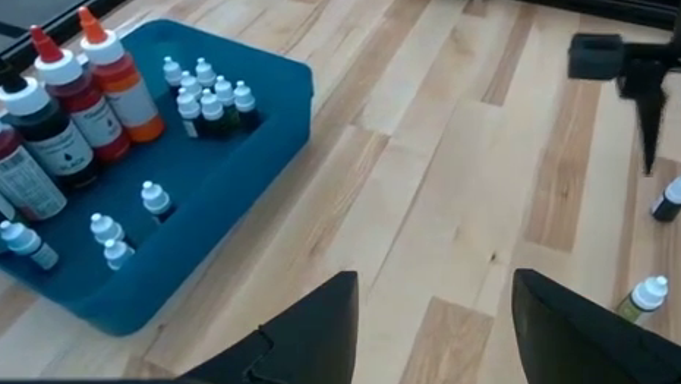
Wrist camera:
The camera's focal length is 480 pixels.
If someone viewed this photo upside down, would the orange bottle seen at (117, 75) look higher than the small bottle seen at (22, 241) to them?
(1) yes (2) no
2
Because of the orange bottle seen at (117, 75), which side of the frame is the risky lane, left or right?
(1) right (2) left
2
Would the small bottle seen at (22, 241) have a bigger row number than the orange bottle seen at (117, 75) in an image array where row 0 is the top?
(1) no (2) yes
2
